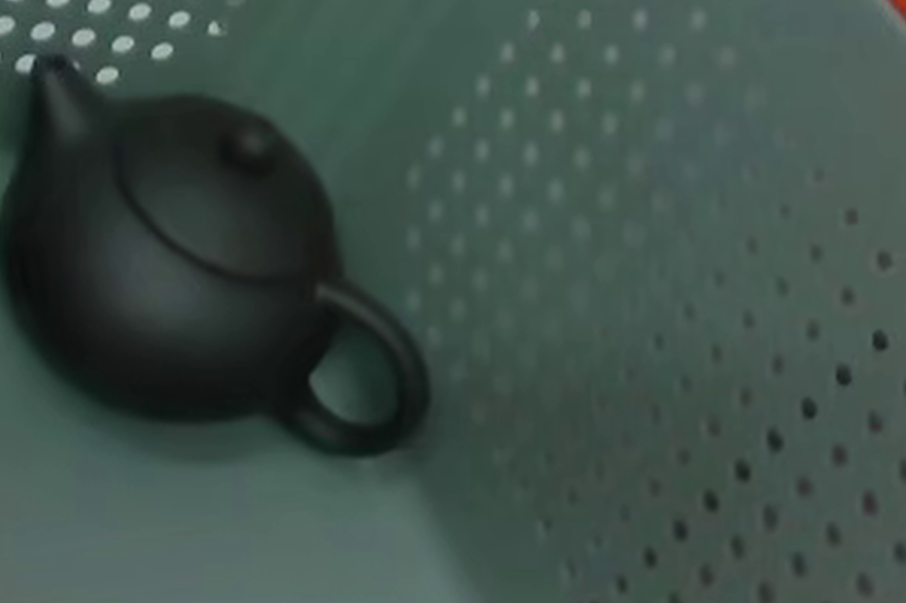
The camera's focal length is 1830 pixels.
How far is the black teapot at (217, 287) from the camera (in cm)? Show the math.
Physical size ~ 6.9 cm
Edges: (189, 421), (254, 116)
Apparent size = sqrt((254 - 189)**2 + (421 - 116)**2) = 312 px
Distance from the camera = focal length * physical size / apparent size = 1830 * 6.9 / 312 = 40.5 cm
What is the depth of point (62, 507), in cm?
38.6
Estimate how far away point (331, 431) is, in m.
0.417
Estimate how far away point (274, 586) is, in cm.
39.3
